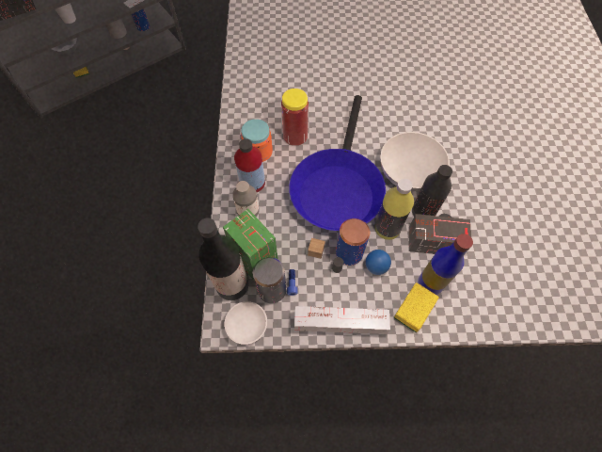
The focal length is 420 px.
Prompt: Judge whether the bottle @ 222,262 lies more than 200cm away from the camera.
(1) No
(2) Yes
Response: (1)

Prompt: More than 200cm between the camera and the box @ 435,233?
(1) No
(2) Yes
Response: (1)

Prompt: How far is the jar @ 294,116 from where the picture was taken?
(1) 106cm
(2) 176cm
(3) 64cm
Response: (1)

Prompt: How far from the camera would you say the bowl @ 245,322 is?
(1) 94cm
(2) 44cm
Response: (1)

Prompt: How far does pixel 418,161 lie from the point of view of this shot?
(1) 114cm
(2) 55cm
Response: (1)

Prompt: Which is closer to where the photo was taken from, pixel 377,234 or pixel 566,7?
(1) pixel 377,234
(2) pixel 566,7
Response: (1)

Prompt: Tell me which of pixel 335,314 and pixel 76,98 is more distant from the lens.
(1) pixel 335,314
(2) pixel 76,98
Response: (2)

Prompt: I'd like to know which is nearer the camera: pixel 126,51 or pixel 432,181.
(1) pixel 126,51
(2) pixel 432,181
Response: (2)

